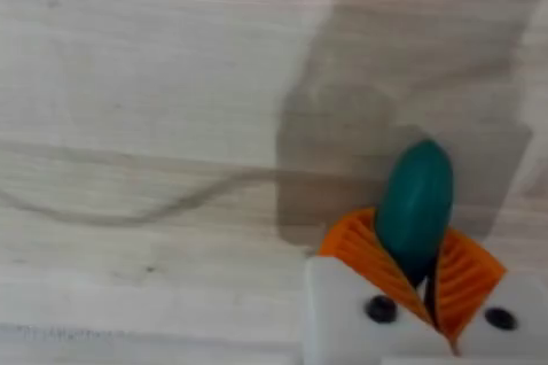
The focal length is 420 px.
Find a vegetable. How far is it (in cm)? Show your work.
Pixel: (417, 200)
Edges: (381, 199), (449, 221)
Apparent size = √((449 - 381)² + (221 - 199)²) = 71 px
True size ≈ 3.0 cm
Distance from the camera = focal length × true size / apparent size = 420 × 3.0 / 71 = 17.7 cm
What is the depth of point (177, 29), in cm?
14.5
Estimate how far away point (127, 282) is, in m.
0.233
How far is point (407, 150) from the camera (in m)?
0.164
